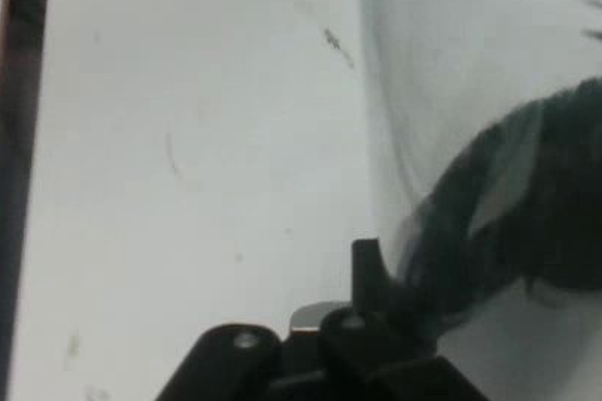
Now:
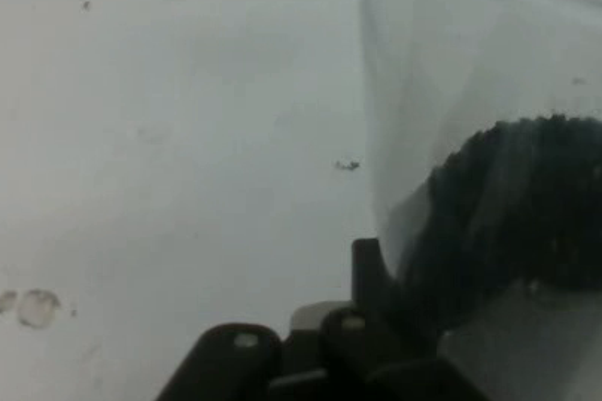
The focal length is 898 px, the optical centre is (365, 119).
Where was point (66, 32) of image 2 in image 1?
[233, 285]
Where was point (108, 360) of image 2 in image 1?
out of view
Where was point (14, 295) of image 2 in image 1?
out of view
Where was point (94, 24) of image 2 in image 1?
[250, 272]
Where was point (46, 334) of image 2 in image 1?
out of view
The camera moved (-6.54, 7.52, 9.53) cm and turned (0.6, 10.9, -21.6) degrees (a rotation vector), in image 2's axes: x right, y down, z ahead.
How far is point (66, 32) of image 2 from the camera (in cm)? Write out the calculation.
Same point in image 1: (233, 285)
Lens distortion: small
Corrected for the turn = (233, 285) rotated by (-0.6, -10.9, 21.6) degrees = (-3, 207)
Parallax in y = 207 - 32 = 175 px
Pixels from centre = 207 - 119 = 88 px
Depth = (focal length · move down - pixels from centre · move ahead) / parallax = (898 · 7.52 - 88 · 9.53) / 175 = (6752.96 - 838.64) / 175 = 5914.32 / 175 = 33.8 cm
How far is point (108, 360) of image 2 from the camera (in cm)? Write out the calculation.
Same point in image 1: out of view, so can't triangulate
Depth by eye ≈ 25.7 cm
